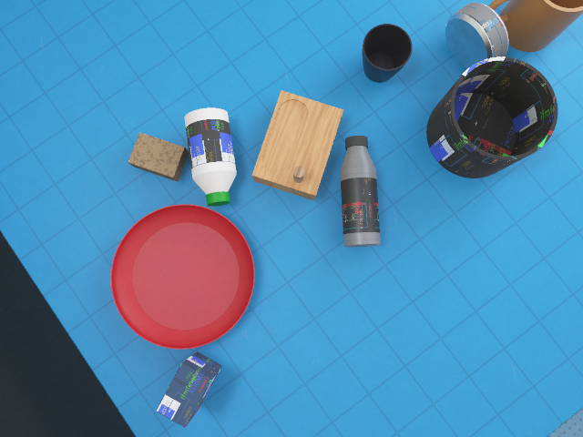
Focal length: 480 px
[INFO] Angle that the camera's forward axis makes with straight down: 7°
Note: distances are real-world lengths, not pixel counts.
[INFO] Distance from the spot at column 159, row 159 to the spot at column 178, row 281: 6 inches
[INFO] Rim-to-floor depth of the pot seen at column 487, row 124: 4 inches
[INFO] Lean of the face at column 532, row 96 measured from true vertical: 0°
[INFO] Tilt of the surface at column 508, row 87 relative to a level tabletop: 90°
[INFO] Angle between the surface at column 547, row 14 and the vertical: 0°
